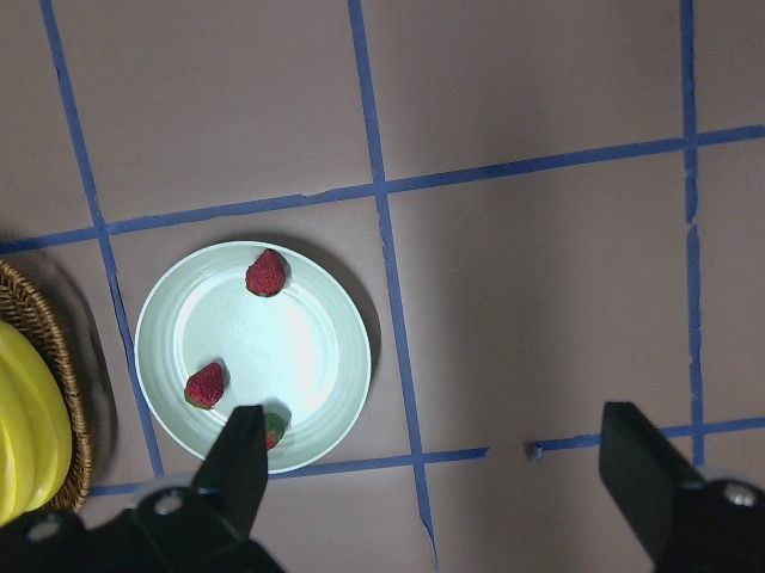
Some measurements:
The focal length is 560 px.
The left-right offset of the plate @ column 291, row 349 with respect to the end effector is 4.1 inches to the left.
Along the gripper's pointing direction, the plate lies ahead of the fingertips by 11.8 inches.
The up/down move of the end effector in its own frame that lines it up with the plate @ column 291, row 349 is 3.1 inches down.
